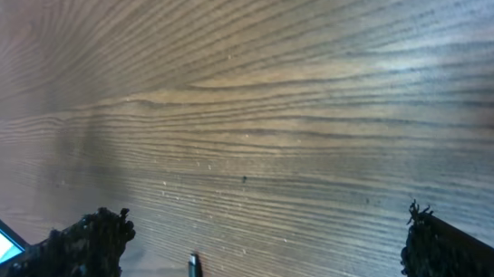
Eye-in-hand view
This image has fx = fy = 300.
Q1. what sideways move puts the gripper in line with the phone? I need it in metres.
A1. 0.205 m to the left

